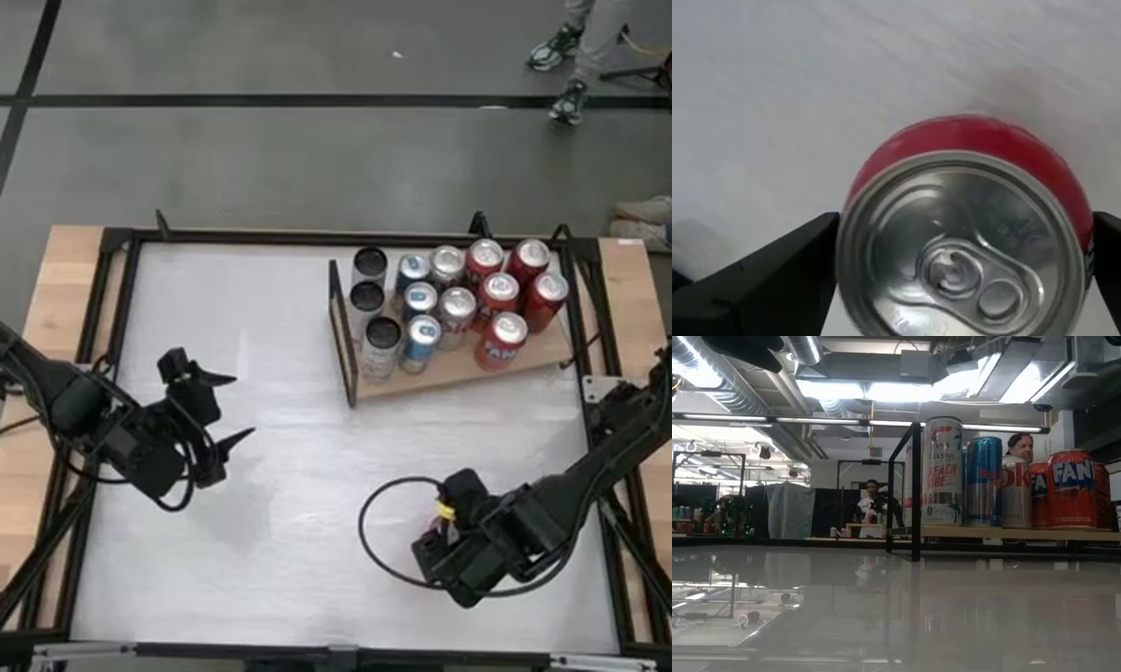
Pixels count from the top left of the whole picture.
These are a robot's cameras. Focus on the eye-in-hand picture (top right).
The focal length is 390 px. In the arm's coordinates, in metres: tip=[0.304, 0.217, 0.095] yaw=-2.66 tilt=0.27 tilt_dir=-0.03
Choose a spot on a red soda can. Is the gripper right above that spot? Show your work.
Red soda can: at (963, 267)
Where the gripper would land: (967, 230)
Offset right in the picture ~ 0.002 m
Offset up in the picture ~ -0.001 m
Picture right, in the arm's axes = (cos(yaw), sin(yaw)) = (cos(-2.66), sin(-2.66)) = (-0.886, -0.463)
Picture up, in the arm's axes = (-sin(yaw), cos(yaw)) = (0.463, -0.886)
Move = offset right * picture right + offset up * picture up = 0.002 * (-0.886, -0.463) + (-0.001) * (0.463, -0.886) = (-0.002, 0.000) m
Goal = tip + move = (0.304, 0.217) + (-0.002, 0.000) = (0.302, 0.217) m
Length of the move = sqrt((-0.002)**2 + 0.000**2) = 0.002 m
Lined up (within 0.02 m)? 0.002 < 0.02, so yes
